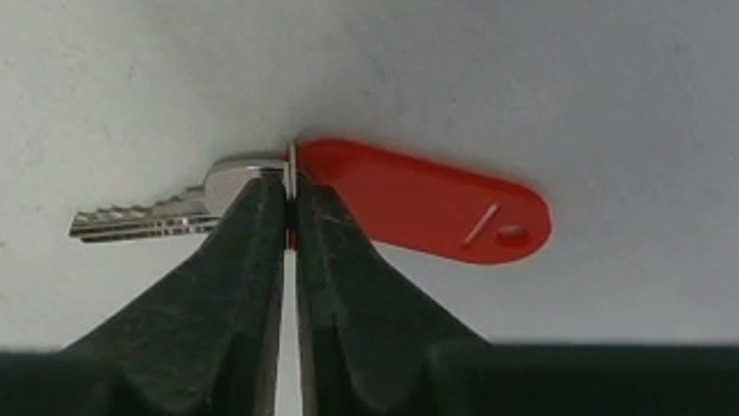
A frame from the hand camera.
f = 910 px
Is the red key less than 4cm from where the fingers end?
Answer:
Yes
